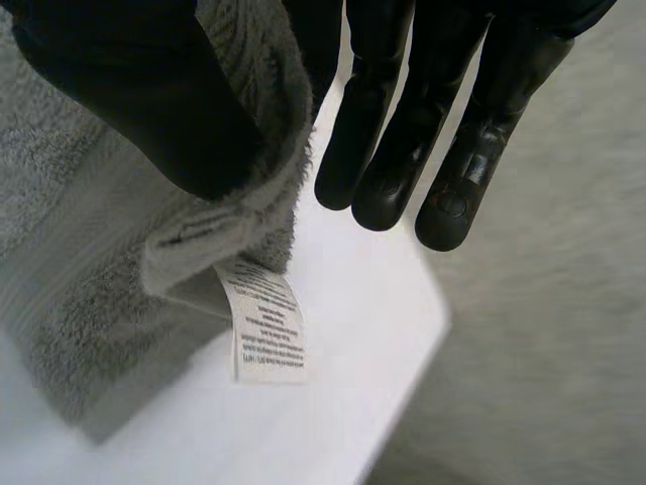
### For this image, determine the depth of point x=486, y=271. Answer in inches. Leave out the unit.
27.7

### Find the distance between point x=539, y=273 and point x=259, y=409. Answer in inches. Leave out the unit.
20.2

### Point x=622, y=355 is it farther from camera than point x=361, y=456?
Yes.

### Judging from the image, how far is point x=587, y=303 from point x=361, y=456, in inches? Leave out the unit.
17.3

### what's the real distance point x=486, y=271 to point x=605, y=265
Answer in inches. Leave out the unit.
6.9

